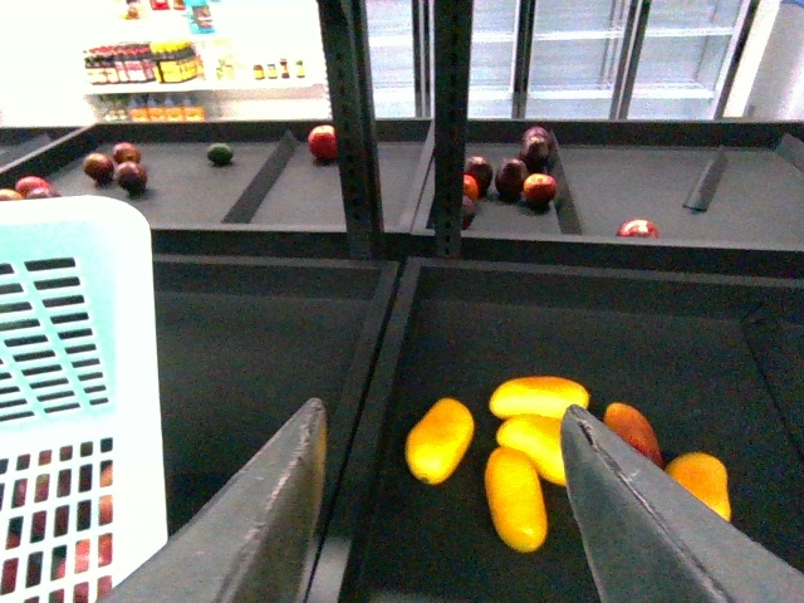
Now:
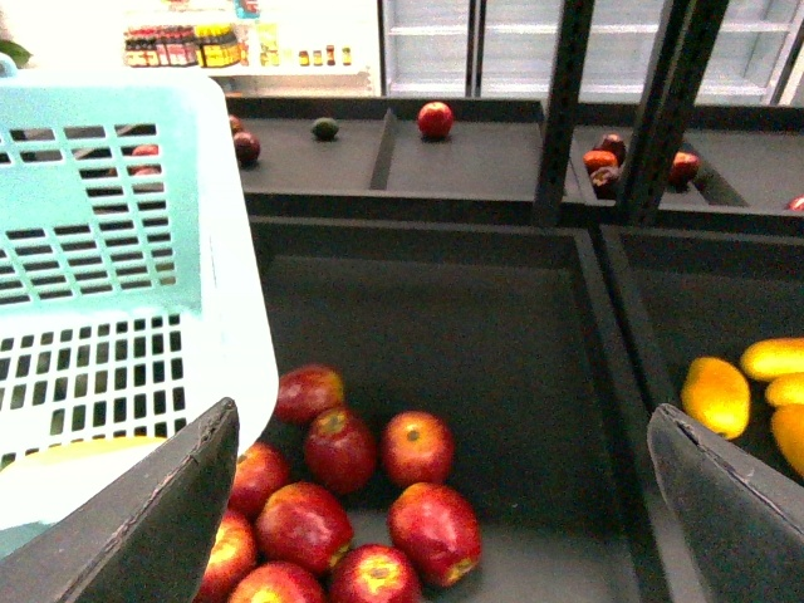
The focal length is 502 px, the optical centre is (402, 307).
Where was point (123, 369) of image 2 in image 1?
[64, 511]
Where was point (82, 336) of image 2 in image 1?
[19, 467]
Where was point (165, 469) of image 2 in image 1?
on the gripper
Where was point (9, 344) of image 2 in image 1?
out of view
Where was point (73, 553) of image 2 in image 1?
on the gripper
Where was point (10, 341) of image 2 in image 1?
out of view
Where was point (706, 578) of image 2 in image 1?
on the gripper
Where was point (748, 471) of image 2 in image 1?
on the gripper
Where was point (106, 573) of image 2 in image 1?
on the gripper
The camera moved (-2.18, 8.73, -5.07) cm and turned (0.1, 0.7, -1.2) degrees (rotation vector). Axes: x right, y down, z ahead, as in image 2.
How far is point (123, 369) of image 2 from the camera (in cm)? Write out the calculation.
In image 1: (64, 511)
Lens distortion: small
With the camera's turn undone = (64, 511) rotated by (-0.1, -0.7, 1.2) degrees = (51, 506)
Disparity in y = 506 - 369 = 137 px
Pixels from centre = 506 - 307 = 199 px
Depth = (focal length · move down - pixels from centre · move ahead) / disparity = (502 · 8.73 - 199 · (-5.07)) / 137 = (4382.46 - (-1008.93)) / 137 = 5391.39 / 137 = 39.4 cm
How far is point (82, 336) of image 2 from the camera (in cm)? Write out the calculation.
In image 1: (19, 467)
Lens distortion: small
With the camera's turn undone = (19, 467) rotated by (-0.1, -0.7, 1.2) degrees = (6, 461)
Disparity in y = 461 - 336 = 125 px
Pixels from centre = 461 - 307 = 154 px
Depth = (focal length · move down - pixels from centre · move ahead) / disparity = (502 · 8.73 - 154 · (-5.07)) / 125 = (4382.46 - (-780.78)) / 125 = 5163.24 / 125 = 41.3 cm
